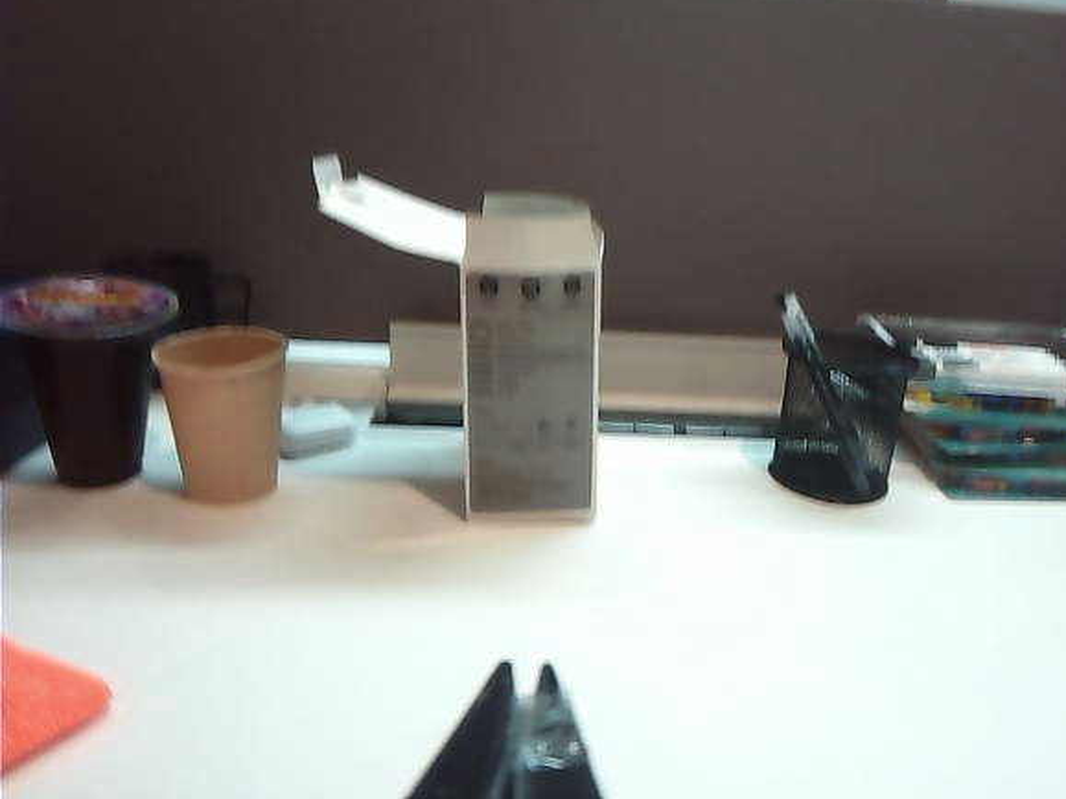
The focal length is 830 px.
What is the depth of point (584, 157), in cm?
70.1
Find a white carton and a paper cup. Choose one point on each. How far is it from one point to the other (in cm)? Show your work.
White carton: at (525, 256), depth ≈ 45.6 cm
Paper cup: at (218, 370), depth ≈ 47.4 cm
Difference across the image ≈ 18.6 cm
Depth difference = 47.4 − 45.6 = 1.8 cm
Distance = √(difference across the image² + depth difference²) = √(18.6² + 1.8²) = 18.7 cm
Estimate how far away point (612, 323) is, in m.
0.755
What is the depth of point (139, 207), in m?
0.699
